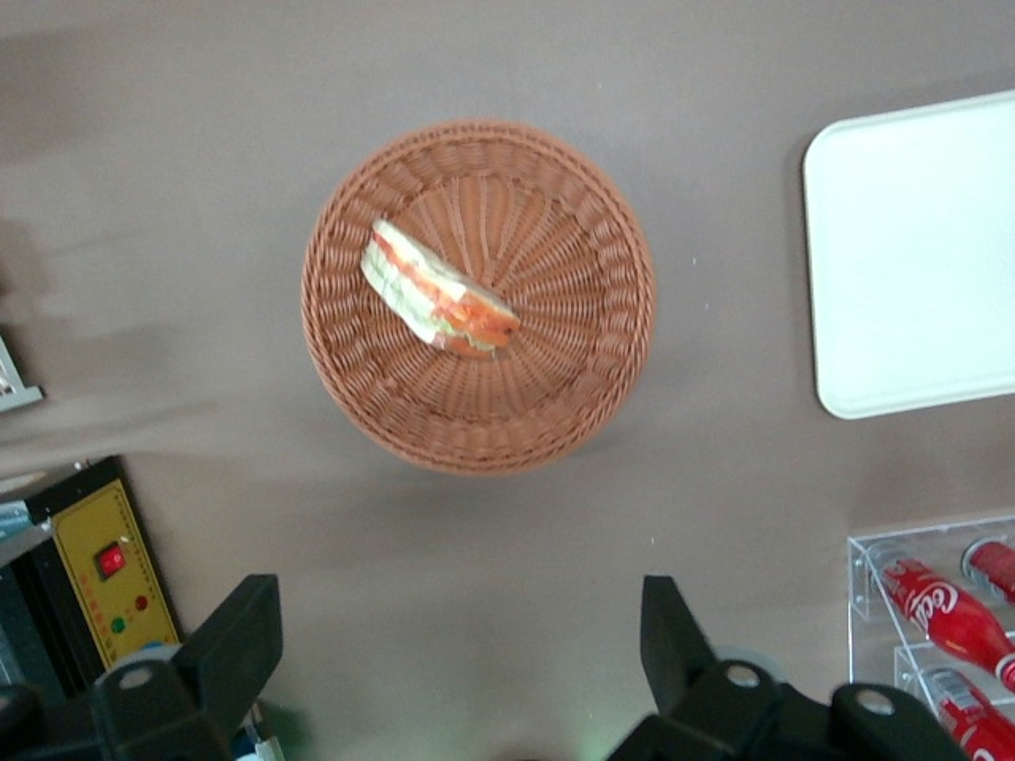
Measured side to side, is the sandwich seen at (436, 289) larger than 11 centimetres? no
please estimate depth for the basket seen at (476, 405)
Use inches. I'd estimate 23 inches.
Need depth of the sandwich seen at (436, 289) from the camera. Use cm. Close to 48 centimetres.
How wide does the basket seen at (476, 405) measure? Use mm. That'd be about 292 millimetres.
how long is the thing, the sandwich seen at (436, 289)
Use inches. 6 inches.
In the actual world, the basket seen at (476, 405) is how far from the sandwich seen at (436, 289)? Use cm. That's roughly 14 centimetres.
